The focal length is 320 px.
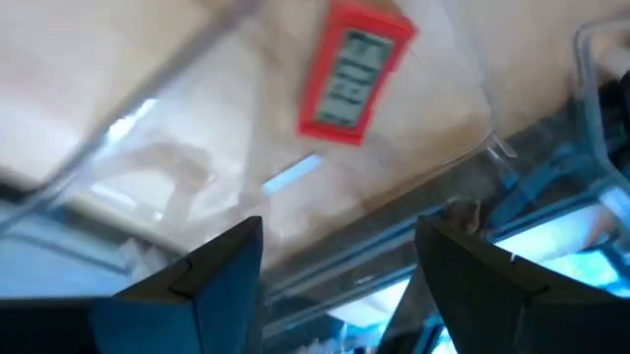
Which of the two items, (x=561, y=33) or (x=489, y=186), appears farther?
(x=489, y=186)

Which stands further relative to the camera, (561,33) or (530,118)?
(530,118)

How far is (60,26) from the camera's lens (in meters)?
0.138

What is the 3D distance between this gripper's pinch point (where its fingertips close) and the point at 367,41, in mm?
78

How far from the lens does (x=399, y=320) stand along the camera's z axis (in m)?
0.177

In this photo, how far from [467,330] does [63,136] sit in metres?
0.214

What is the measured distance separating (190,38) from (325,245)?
0.577 feet

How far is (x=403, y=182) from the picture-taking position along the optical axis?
0.215 meters

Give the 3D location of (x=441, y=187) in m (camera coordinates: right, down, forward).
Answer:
(0.083, 0.008, 0.207)

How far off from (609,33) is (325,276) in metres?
0.231

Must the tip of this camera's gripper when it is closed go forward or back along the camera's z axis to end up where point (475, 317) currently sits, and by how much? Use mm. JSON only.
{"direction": "back", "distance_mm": 35}

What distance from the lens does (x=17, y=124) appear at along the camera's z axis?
17.2 cm

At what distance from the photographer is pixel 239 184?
0.211m

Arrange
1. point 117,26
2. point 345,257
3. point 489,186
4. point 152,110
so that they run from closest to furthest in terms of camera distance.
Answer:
point 117,26
point 152,110
point 489,186
point 345,257

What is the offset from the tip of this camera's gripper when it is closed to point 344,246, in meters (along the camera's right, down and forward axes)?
(0.013, 0.037, 0.137)

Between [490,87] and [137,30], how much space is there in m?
0.174

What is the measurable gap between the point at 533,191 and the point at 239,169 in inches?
7.02

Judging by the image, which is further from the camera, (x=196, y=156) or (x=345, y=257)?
(x=345, y=257)

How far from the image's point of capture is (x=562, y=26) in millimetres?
146

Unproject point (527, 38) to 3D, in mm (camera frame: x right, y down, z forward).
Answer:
(101, -64, 149)

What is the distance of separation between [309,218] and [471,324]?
16.8cm

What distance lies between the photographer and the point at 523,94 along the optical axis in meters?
0.171

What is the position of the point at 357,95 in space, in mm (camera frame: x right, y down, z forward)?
(21, -37, 149)

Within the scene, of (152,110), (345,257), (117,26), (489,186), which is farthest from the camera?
(345,257)

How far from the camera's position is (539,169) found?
183mm

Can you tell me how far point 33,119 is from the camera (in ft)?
0.559

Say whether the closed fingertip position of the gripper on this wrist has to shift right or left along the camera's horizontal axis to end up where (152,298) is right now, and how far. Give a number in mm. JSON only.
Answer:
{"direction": "left", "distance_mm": 39}
